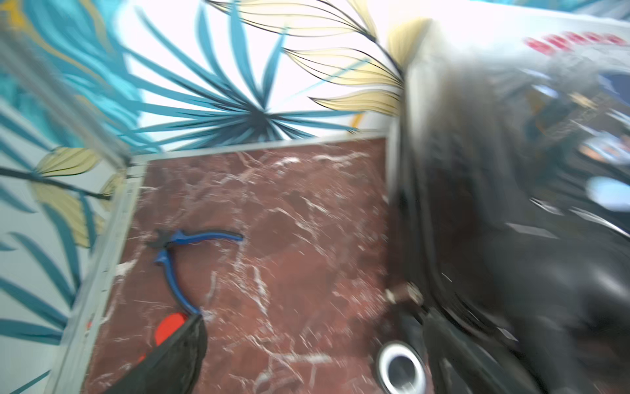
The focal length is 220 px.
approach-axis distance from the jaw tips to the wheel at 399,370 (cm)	9.9
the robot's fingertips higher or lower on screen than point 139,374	higher
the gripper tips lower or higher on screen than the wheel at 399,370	higher
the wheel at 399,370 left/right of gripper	right
